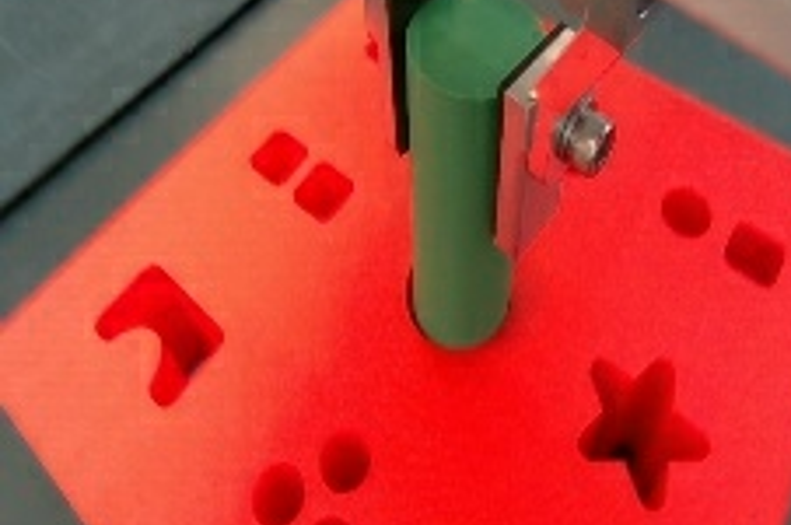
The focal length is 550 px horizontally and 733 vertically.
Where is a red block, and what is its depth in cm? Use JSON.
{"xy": [327, 512], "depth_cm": 15.2}
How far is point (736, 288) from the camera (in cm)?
18.1
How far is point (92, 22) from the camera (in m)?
0.289
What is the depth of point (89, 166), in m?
0.278
